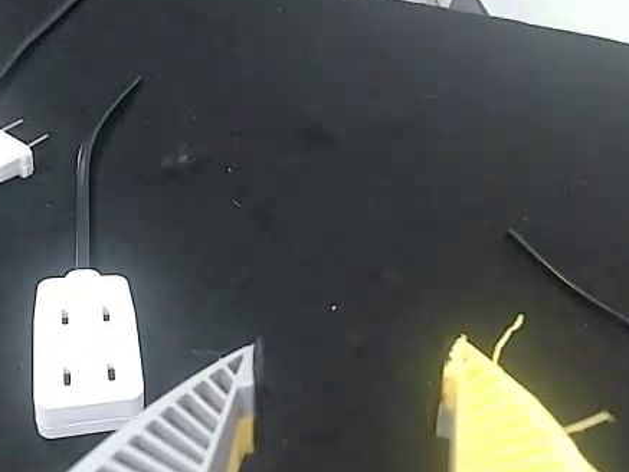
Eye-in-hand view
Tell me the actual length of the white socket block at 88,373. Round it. Around 5 centimetres, longest side.
